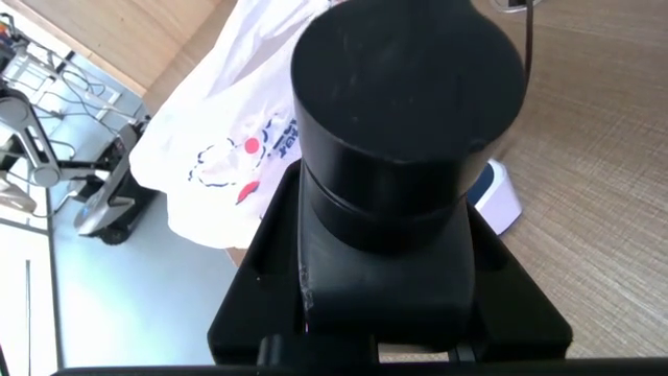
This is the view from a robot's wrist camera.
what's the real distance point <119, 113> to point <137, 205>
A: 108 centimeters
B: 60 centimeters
A: 108 centimeters
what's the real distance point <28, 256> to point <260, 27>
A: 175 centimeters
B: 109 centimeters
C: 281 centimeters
C: 281 centimeters
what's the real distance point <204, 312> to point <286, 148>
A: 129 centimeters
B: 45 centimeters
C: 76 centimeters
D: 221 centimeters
A: 129 centimeters
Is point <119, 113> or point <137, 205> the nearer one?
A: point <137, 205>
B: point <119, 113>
A: point <137, 205>
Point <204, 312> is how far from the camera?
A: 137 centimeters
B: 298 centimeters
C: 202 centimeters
A: 137 centimeters
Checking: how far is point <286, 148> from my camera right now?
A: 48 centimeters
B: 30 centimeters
B: 30 centimeters
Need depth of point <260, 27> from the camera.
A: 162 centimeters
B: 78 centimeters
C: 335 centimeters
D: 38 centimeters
D: 38 centimeters
